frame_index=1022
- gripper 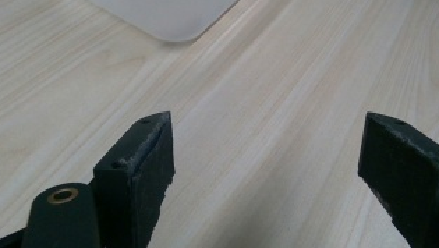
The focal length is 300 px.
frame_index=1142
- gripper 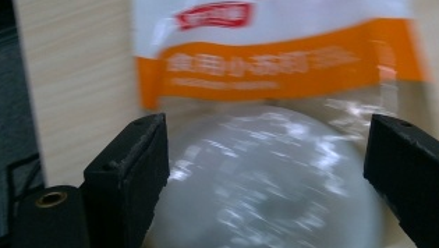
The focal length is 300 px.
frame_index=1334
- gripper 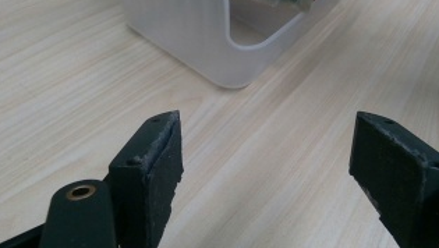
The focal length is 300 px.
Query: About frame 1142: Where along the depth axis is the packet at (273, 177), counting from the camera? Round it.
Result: Maybe 0.13 metres.
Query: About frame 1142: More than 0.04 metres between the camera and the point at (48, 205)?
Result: Yes.
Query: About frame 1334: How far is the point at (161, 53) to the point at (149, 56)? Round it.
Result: My estimate is 0.01 metres.
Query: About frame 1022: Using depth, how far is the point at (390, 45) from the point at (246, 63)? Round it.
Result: approx 0.11 metres
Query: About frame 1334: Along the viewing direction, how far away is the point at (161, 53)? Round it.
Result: The point at (161, 53) sits about 0.25 metres away.
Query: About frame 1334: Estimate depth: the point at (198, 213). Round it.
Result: It's 0.18 metres away.
